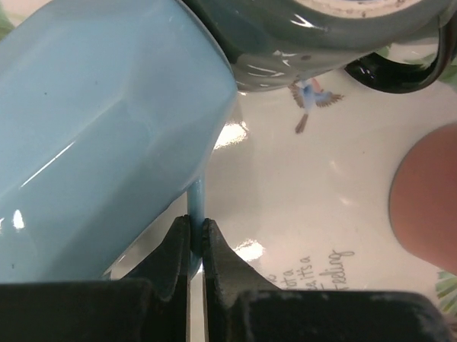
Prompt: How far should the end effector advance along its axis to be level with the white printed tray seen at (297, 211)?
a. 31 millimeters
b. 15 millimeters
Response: a. 31 millimeters

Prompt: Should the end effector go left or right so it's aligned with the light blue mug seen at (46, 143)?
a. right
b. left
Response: b. left

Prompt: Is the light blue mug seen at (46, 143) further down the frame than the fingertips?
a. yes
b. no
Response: b. no

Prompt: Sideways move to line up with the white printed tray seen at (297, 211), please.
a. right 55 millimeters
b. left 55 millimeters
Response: a. right 55 millimeters

